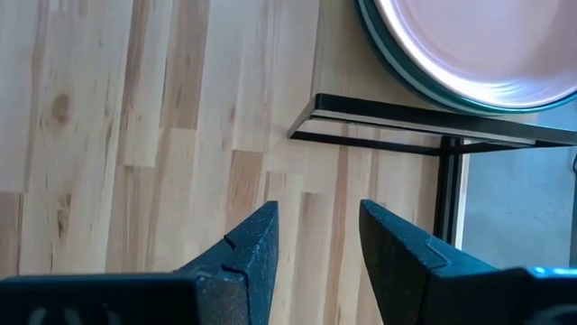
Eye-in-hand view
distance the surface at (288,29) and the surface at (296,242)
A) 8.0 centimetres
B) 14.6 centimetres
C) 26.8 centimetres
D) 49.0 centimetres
C
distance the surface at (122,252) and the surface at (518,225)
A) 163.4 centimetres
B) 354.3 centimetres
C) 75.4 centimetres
A
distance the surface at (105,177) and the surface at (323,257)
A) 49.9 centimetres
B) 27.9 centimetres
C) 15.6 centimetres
B
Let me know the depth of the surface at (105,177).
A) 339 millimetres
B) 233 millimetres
A
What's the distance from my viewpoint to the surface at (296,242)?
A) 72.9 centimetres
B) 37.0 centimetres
B
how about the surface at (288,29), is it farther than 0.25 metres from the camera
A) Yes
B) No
A
